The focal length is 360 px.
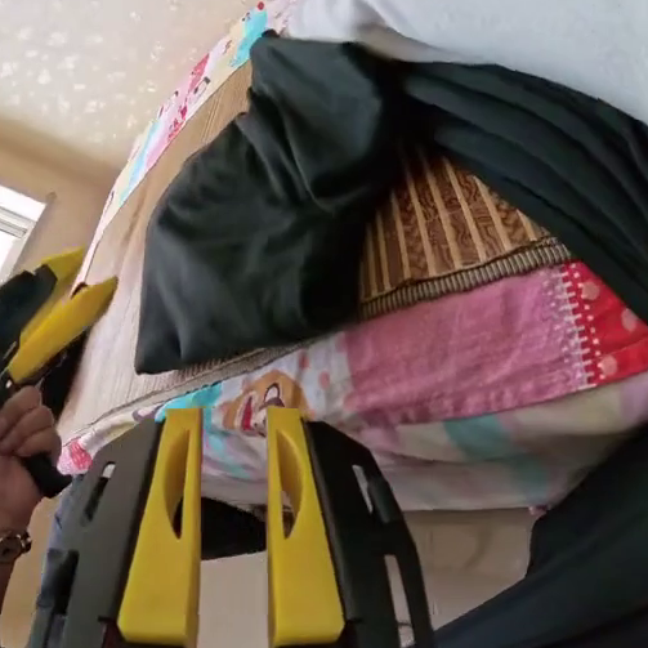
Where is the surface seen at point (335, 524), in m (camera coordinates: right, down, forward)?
(0.004, 0.044, 0.073)

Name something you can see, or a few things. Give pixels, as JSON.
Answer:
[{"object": "shirt", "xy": [253, 227]}]

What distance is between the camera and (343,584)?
2.33 inches

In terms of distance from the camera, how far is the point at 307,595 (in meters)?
0.056

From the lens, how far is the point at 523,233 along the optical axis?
0.537 feet

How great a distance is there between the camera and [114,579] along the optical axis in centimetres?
4.8

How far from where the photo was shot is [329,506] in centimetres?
7.8

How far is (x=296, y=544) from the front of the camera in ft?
0.218

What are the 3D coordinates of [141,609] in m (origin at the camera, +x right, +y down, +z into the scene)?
(-0.031, 0.050, 0.044)

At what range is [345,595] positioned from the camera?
5.7cm

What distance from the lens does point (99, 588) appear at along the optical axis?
45 millimetres
